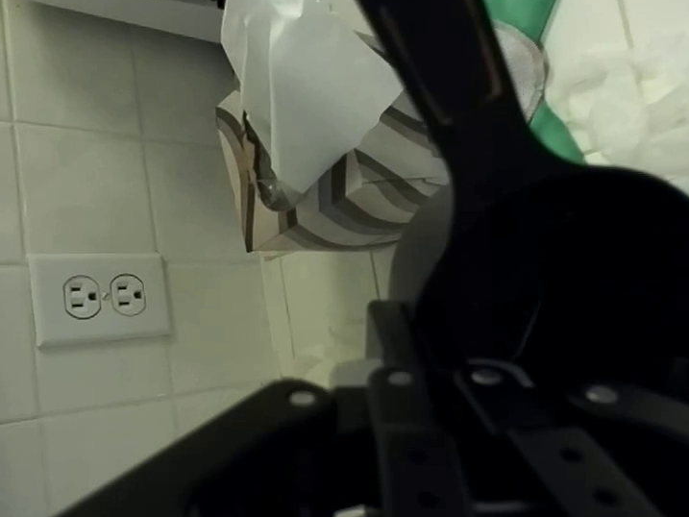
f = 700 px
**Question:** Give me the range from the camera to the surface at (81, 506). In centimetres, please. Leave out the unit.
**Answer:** 9.2

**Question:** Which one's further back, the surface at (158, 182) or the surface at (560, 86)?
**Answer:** surface at (158, 182)

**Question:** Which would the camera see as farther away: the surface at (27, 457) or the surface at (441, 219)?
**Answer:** surface at (27, 457)

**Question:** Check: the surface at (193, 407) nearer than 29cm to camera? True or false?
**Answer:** False

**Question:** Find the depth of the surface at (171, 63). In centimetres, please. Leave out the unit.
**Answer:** 66.0

